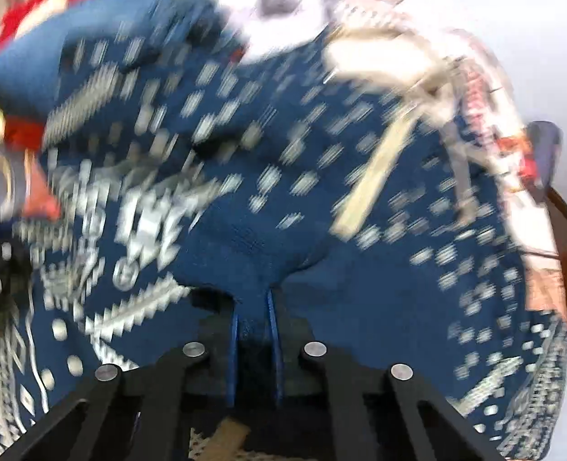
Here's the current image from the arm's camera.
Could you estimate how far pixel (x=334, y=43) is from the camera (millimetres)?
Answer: 282 mm
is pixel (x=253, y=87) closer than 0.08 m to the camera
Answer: No
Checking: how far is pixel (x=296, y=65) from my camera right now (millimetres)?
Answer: 234 mm
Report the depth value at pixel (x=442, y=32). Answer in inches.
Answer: 15.3 in
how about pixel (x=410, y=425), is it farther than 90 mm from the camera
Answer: No
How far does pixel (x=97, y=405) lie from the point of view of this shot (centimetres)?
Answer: 4.7 cm
